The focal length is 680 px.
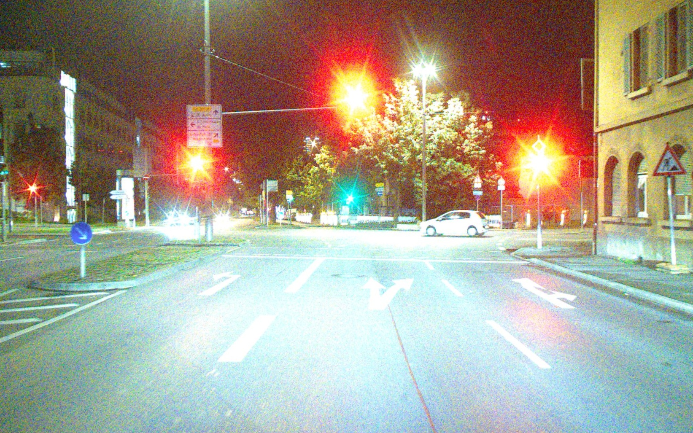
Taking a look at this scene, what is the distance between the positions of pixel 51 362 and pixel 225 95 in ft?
76.6

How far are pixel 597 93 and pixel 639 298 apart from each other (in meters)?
10.8

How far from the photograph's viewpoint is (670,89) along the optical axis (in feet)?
56.7

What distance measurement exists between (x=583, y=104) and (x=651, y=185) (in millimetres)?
5220

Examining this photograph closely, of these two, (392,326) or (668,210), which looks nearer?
(392,326)

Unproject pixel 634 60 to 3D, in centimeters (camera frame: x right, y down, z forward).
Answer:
(822, -425, 1935)

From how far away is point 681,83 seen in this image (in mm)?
16669

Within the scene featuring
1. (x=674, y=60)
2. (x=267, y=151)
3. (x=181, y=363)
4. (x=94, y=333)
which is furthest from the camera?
(x=267, y=151)

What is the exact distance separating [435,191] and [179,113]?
115 ft

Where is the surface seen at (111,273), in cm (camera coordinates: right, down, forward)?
(-517, 120, 1508)

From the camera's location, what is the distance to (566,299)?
1246 cm

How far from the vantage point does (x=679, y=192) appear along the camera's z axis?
17.2 metres

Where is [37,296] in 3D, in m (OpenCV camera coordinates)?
(-5.40, 1.32, 11.96)

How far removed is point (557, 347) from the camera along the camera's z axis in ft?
26.4

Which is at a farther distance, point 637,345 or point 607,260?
point 607,260

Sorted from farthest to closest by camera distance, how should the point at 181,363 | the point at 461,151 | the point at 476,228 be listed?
the point at 461,151, the point at 476,228, the point at 181,363

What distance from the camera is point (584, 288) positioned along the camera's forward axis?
46.9ft

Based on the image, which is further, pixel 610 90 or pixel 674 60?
pixel 610 90

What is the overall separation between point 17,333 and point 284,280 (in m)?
7.42

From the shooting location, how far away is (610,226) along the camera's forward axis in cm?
2123

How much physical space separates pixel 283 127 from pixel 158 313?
69.6m

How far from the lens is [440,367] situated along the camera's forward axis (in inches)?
276

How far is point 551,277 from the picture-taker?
1667 centimetres
